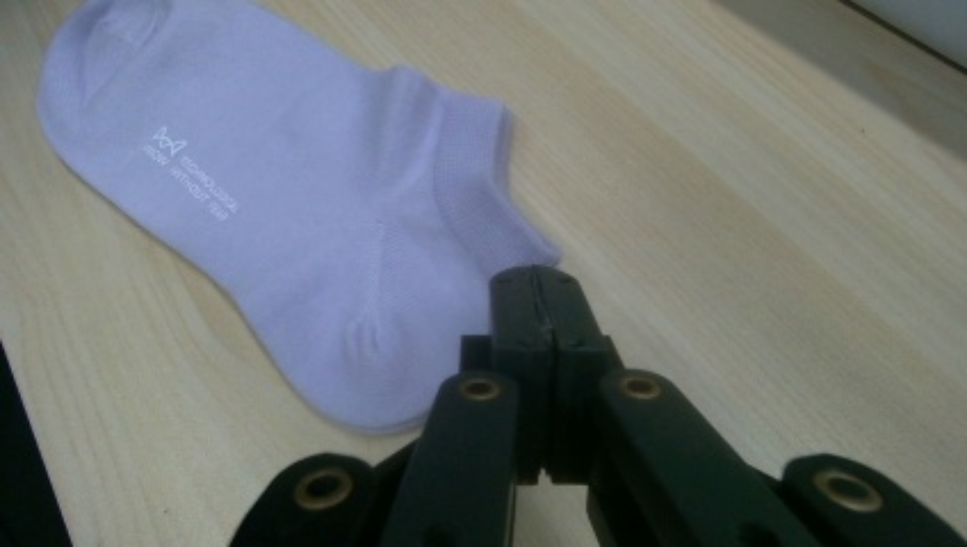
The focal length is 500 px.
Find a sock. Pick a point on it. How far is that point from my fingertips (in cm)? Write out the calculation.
Where the fingertips would meet: at (521, 302), depth ≈ 11.2 cm
Sock: at (306, 167), depth ≈ 15.2 cm
Ahead = object depth - fingertip depth = 15.2 - 11.2 = 4.0 cm
Right of the fingertips ≈ -6.3 cm
Down from the fingertips ≈ -3.9 cm
Straight-line distance = √(ahead² + right² + down²) = √(4.0² + (-6.3)² + (-3.9)²) = 8.4 cm
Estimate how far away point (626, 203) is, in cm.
14.2
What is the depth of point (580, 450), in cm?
7.4
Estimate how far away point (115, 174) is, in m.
0.15
